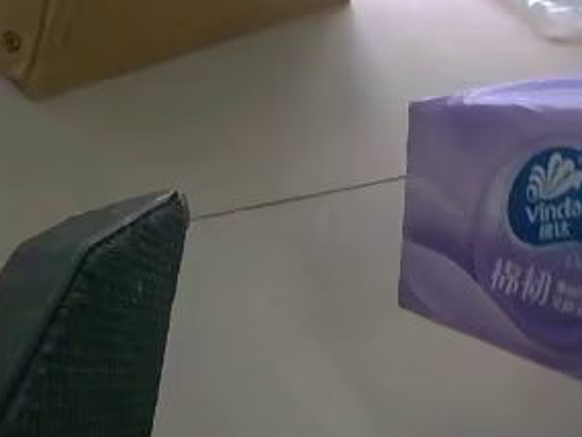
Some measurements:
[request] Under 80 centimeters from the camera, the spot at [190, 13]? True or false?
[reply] true
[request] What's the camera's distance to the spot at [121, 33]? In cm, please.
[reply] 32.6 centimeters
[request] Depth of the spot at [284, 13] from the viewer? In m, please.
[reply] 0.424 meters
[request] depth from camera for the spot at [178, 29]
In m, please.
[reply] 0.355 meters
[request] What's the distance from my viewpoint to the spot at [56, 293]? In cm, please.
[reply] 7.2 centimeters
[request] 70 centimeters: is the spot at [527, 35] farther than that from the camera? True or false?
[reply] false
